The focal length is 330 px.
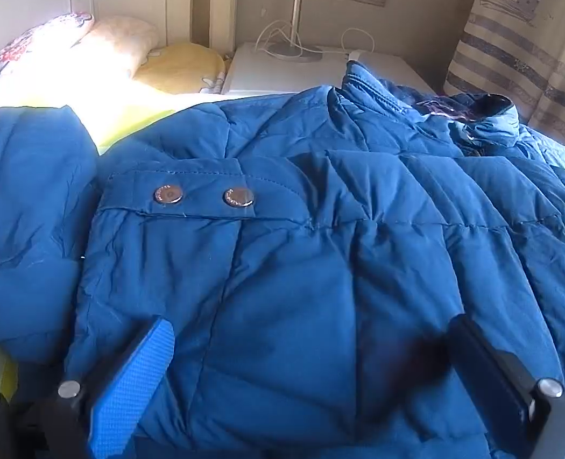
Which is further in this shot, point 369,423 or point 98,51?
point 98,51

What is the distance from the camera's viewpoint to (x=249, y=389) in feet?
0.318

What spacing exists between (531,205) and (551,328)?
84mm

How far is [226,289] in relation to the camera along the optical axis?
11.7cm

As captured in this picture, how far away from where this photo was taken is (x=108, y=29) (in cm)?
66.4

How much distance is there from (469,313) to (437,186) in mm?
76

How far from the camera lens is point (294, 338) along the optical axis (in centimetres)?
10.6

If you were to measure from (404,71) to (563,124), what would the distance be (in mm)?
474

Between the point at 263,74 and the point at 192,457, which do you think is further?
the point at 263,74

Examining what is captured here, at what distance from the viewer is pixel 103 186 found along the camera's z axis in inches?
6.53

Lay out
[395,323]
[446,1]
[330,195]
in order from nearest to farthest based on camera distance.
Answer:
[395,323] < [330,195] < [446,1]

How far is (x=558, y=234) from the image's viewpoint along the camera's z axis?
142 millimetres

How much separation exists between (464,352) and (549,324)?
63 mm

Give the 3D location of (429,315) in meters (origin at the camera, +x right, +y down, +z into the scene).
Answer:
(0.054, 0.032, 0.111)

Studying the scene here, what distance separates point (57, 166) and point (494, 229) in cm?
22.8

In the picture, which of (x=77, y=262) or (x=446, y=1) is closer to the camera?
(x=77, y=262)

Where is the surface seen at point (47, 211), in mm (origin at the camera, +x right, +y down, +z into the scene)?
(-111, -8, 127)

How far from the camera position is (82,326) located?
0.323 feet

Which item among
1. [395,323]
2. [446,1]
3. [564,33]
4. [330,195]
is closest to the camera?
[395,323]

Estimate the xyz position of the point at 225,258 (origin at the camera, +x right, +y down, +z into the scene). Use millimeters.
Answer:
(-21, 11, 124)

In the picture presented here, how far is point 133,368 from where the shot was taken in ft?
0.262

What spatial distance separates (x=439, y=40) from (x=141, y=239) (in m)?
1.098

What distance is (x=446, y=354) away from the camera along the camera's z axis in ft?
0.339
